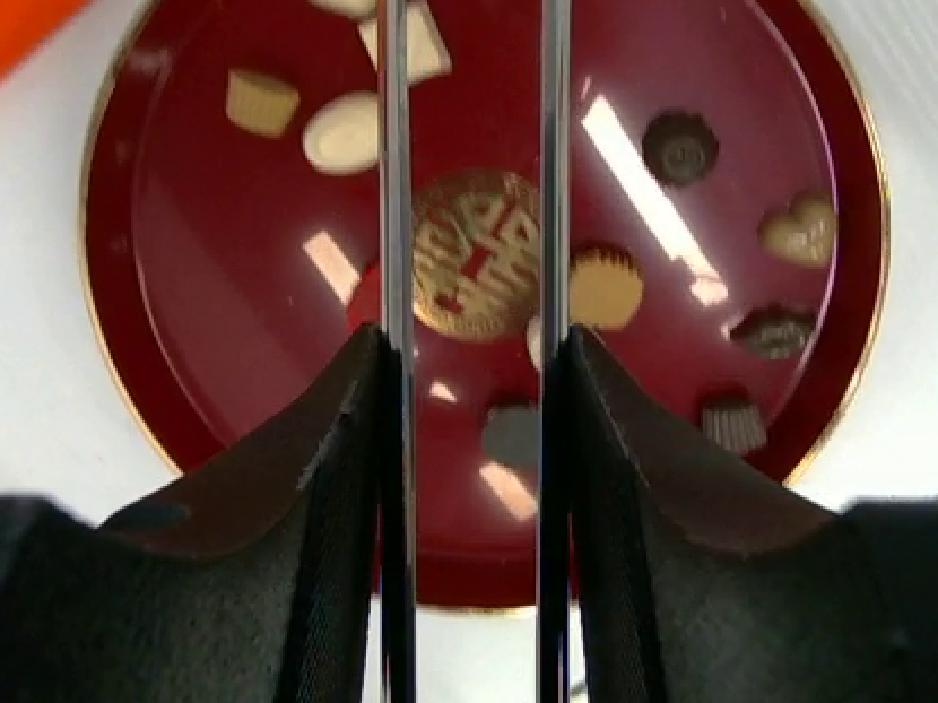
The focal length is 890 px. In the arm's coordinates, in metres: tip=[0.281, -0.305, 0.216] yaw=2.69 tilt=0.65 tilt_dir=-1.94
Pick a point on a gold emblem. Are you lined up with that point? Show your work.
Gold emblem: pixel (475, 220)
Spot straight below the gripper: (508, 165)
Gap right in the picture ≈ -0.013 m
Gap up in the picture ≈ -0.022 m
Picture right, in the arm's axes = (cos(yaw), sin(yaw)) = (cos(2.69), sin(2.69)) = (-0.900, 0.436)
Picture up, in the arm's axes = (-sin(yaw), cos(yaw)) = (-0.436, -0.900)
Move = gap right × picture right + gap up × picture up = -0.013 × (-0.900, 0.436) + (-0.022) × (-0.436, -0.900) = (0.021, 0.014) m
New position = tip + move = (0.281, -0.305) + (0.021, 0.014) = (0.302, -0.291) m
Length of the move = √(0.021² + 0.014²) = 0.025 m
Lined up (within 0.02 m)? 0.025 ≥ 0.02, so no
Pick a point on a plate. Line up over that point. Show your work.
Plate: pixel (731, 220)
Spot straight below the gripper: (508, 165)
Gap right in the picture ≈ 0.087 m
Gap up in the picture ≈ -0.020 m
Picture right, in the arm's axes = (cos(yaw), sin(yaw)) = (cos(2.69), sin(2.69)) = (-0.900, 0.436)
Picture up, in the arm's axes = (-sin(yaw), cos(yaw)) = (-0.436, -0.900)
Move = gap right × picture right + gap up × picture up = 0.087 × (-0.900, 0.436) + (-0.020) × (-0.436, -0.900) = (-0.070, 0.056) m
New position = tip + move = (0.281, -0.305) + (-0.070, 0.056) = (0.211, -0.249) m
Length of the move = √((-0.070)² + 0.056²) = 0.090 m
Lined up before moving (within 0.02 m)? 0.090 ≥ 0.02, so no
